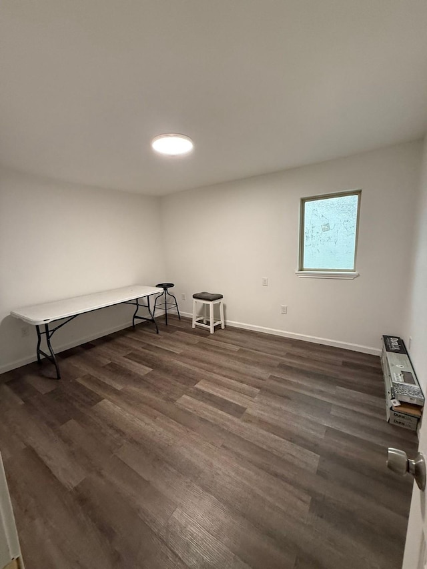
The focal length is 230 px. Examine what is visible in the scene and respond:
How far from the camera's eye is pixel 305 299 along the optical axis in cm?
312

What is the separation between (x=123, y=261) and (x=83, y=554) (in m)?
3.42

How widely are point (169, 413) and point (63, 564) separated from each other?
38.7 inches

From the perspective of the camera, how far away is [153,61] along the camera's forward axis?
46.8 inches

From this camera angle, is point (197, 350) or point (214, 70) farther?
point (197, 350)

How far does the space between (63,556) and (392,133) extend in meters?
3.63

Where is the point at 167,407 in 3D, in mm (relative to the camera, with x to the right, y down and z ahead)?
(-402, 1085, 2016)

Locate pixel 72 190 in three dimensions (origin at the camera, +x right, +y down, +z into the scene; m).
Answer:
(-1.95, -1.30, 3.17)

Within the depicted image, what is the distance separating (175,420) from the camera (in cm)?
187

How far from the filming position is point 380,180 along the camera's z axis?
96.7 inches

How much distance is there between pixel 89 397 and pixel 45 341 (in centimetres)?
134

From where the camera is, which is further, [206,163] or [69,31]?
[206,163]

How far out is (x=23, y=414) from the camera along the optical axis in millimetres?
1984

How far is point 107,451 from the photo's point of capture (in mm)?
1606

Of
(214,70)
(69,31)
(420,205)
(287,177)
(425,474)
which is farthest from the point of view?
(287,177)

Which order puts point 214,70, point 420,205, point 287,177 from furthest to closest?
1. point 287,177
2. point 420,205
3. point 214,70

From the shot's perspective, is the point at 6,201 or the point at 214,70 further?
the point at 6,201

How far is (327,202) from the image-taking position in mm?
2861

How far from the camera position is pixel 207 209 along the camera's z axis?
149 inches

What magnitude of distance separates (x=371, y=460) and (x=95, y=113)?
2.98 m

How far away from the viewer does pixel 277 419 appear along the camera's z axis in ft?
6.08

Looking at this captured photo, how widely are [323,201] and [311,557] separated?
308cm

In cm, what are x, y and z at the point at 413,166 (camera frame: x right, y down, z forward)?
(199, -118, 228)
